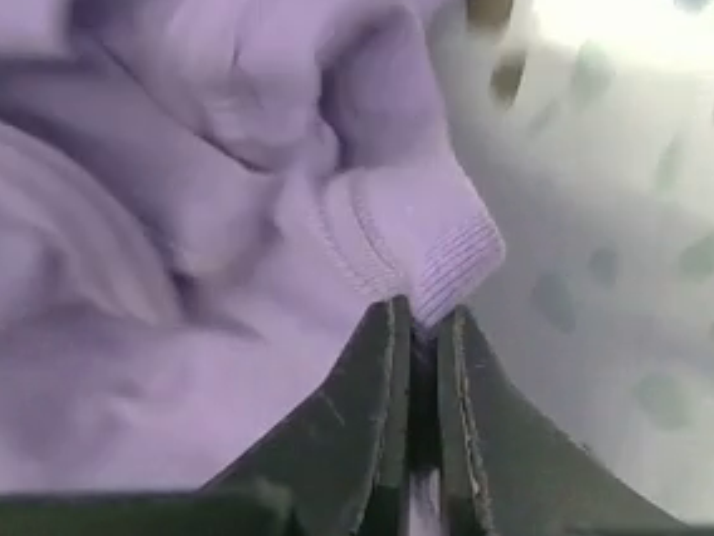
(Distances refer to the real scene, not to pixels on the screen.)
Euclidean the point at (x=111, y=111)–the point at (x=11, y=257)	40mm
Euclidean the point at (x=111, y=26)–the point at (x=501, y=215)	103mm
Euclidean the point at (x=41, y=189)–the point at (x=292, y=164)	54mm
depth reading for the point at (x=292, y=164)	226mm
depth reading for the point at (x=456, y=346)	124mm
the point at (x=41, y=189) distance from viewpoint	202mm
